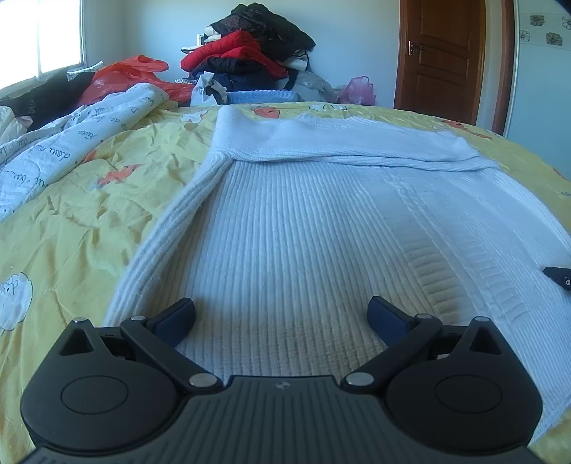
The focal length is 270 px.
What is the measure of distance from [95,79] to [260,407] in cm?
110.5

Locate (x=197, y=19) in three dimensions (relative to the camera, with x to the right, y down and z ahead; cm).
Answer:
(-75.0, -192.0, 168.6)

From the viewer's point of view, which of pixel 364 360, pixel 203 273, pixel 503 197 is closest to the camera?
pixel 364 360

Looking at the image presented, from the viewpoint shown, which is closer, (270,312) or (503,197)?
(270,312)

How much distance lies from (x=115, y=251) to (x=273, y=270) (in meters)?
0.13

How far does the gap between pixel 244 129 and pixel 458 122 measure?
0.71 meters

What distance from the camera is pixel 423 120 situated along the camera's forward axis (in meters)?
0.60

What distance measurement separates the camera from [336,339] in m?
0.12

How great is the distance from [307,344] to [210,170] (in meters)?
0.18

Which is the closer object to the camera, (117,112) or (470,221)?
(470,221)

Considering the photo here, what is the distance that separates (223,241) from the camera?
0.18 metres

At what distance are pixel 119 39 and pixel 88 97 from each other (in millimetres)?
2054

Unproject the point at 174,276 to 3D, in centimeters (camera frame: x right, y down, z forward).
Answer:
(-6.7, 2.5, 15.6)

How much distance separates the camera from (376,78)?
188.3 centimetres

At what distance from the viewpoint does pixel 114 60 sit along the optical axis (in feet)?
5.75

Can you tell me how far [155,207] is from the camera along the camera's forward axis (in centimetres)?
22.9

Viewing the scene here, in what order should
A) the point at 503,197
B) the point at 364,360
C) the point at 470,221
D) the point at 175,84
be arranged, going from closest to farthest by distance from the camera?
the point at 364,360
the point at 470,221
the point at 503,197
the point at 175,84

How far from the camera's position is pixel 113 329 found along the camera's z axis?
8.2 centimetres

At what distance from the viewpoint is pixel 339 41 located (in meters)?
1.74

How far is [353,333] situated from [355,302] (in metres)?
0.02

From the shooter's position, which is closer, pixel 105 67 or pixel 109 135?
pixel 109 135

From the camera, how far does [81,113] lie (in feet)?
1.39

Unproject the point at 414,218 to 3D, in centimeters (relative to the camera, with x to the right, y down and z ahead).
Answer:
(11.3, -1.6, 20.7)
